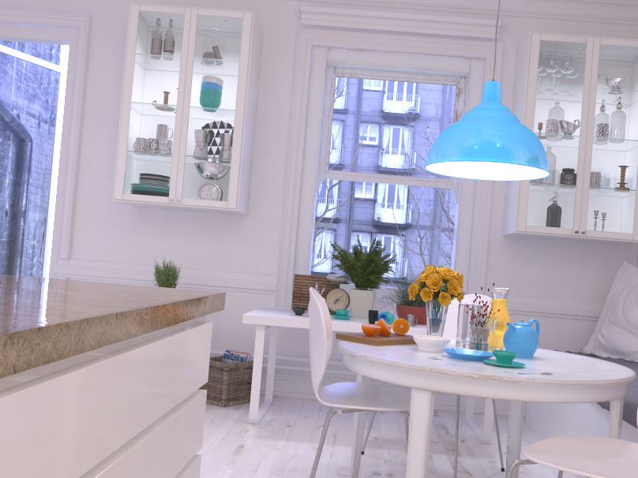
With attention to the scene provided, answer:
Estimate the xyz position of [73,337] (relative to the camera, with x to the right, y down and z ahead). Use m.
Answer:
(-0.30, 0.12, 0.88)

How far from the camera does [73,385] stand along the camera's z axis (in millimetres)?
888

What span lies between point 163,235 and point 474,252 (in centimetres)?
219

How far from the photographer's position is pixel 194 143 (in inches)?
181

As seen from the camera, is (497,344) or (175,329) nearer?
(175,329)

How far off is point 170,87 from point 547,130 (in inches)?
97.1

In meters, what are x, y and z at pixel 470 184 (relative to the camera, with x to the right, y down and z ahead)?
(1.07, -0.38, 4.91)

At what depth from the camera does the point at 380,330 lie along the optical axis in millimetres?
2921

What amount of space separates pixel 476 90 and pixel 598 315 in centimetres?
179

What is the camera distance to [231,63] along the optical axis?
15.1 feet

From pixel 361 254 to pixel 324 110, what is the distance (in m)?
1.35

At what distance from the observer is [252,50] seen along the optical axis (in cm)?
466

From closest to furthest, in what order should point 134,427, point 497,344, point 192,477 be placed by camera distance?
1. point 134,427
2. point 192,477
3. point 497,344

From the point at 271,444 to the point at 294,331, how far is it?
1420 millimetres

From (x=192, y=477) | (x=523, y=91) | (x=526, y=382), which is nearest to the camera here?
(x=192, y=477)

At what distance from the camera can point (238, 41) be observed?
4.61 meters

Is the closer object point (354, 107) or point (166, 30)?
point (166, 30)

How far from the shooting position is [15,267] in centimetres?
585

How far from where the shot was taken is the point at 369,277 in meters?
4.26

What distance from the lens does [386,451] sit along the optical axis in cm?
357

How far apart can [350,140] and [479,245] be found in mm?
1199

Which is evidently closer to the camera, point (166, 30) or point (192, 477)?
point (192, 477)

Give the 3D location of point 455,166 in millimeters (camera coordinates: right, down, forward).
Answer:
(663, -355, 3388)
